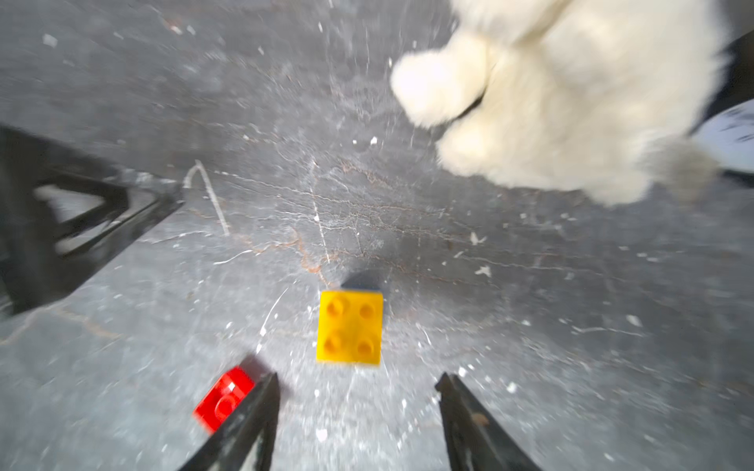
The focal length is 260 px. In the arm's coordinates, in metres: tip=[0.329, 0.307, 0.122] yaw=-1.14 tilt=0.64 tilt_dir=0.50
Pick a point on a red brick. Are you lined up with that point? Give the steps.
Red brick: pixel (222, 398)
Where the gripper would land if lowered vertically: (368, 360)
Offset right in the image ≈ -0.102 m
Offset up in the image ≈ -0.040 m
Image right, in the arm's axes = (cos(yaw), sin(yaw)) = (cos(-1.14), sin(-1.14)) = (0.418, -0.909)
Image up, in the arm's axes = (-sin(yaw), cos(yaw)) = (0.909, 0.418)
Move = offset right × image right + offset up × image up = -0.102 × (0.418, -0.909) + (-0.040) × (0.909, 0.418) = (-0.079, 0.076) m
Goal = tip + move = (0.329, 0.307) + (-0.079, 0.076) = (0.250, 0.383) m
Distance to move = √((-0.079)² + 0.076²) = 0.110 m
Lined up (within 0.02 m)? 0.110 ≥ 0.02, so no
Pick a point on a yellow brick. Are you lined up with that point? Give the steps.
Yellow brick: pixel (350, 328)
Where the gripper would land if lowered vertically: (368, 360)
Offset right in the image ≈ -0.008 m
Offset up in the image ≈ 0.014 m
Image right, in the arm's axes = (cos(yaw), sin(yaw)) = (cos(-1.14), sin(-1.14)) = (0.418, -0.909)
Image up, in the arm's axes = (-sin(yaw), cos(yaw)) = (0.909, 0.418)
Move = offset right × image right + offset up × image up = -0.008 × (0.418, -0.909) + 0.014 × (0.909, 0.418) = (0.009, 0.013) m
Goal = tip + move = (0.329, 0.307) + (0.009, 0.013) = (0.338, 0.320) m
Distance to move = √(0.009² + 0.013²) = 0.016 m
Lined up (within 0.02 m)? 0.016 < 0.02, so yes
